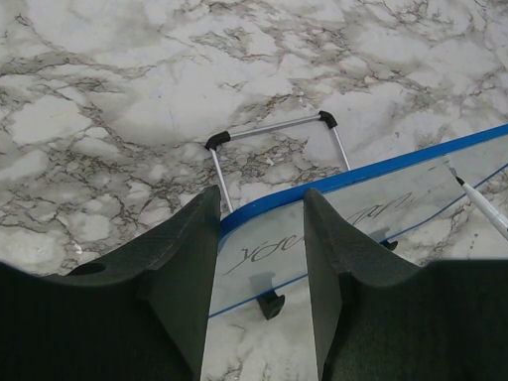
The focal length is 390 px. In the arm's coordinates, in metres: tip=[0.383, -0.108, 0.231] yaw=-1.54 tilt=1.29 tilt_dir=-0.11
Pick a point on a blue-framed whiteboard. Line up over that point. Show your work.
Blue-framed whiteboard: pixel (270, 224)
Going straight down, the gripper lands at: (261, 196)
Error right in the picture ≈ 0.012 m
Error up in the picture ≈ -0.007 m
Picture right, in the arm's axes = (cos(yaw), sin(yaw)) = (cos(-1.54), sin(-1.54)) = (0.031, -1.000)
Picture up, in the arm's axes = (-sin(yaw), cos(yaw)) = (1.000, 0.031)
Move = error right × picture right + error up × picture up = 0.012 × (0.031, -1.000) + (-0.007) × (1.000, 0.031) = (-0.007, -0.012) m
Target = tip + move = (0.383, -0.108) + (-0.007, -0.012) = (0.376, -0.120) m
Length of the move = √((-0.007)² + (-0.012)²) = 0.014 m
Lined up already (within 0.02 m)? 0.014 < 0.02, so yes
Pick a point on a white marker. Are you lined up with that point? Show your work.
White marker: pixel (499, 221)
Going straight down, the gripper lands at: (261, 196)
Error right in the picture ≈ 0.190 m
Error up in the picture ≈ 0.013 m (measured parallel to the ground, though from here the point appears below the landing spot)
Picture right, in the arm's axes = (cos(yaw), sin(yaw)) = (cos(-1.54), sin(-1.54)) = (0.031, -1.000)
Picture up, in the arm's axes = (-sin(yaw), cos(yaw)) = (1.000, 0.031)
Move = error right × picture right + error up × picture up = 0.190 × (0.031, -1.000) + 0.013 × (1.000, 0.031) = (0.019, -0.190) m
Target = tip + move = (0.383, -0.108) + (0.019, -0.190) = (0.402, -0.298) m
Length of the move = √(0.019² + (-0.190)²) = 0.191 m
Lined up (within 0.02 m)? 0.191 ≥ 0.02, so no
